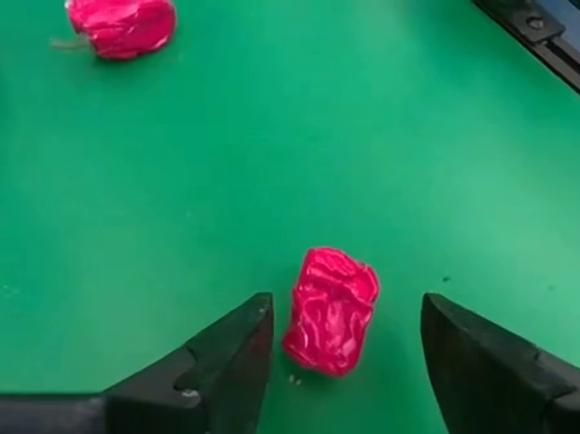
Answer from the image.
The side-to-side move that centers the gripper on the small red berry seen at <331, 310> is 0.2 in left.
